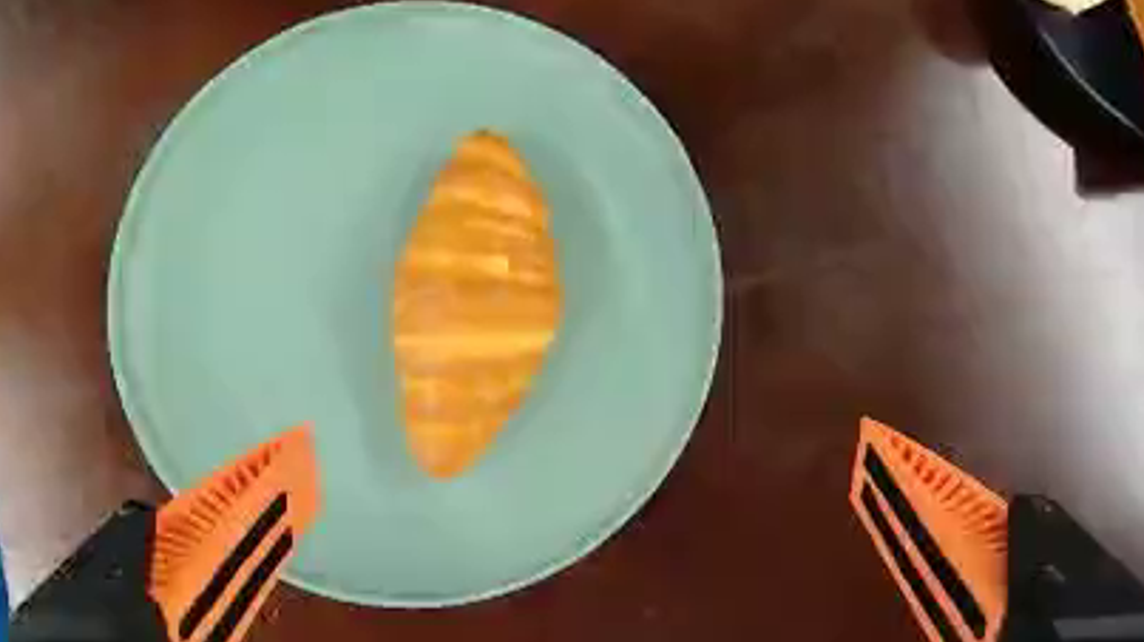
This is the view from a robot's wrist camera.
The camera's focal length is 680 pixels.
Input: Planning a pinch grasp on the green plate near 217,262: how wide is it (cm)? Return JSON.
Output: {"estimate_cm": 26}
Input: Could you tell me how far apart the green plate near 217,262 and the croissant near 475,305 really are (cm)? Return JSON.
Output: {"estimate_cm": 12}
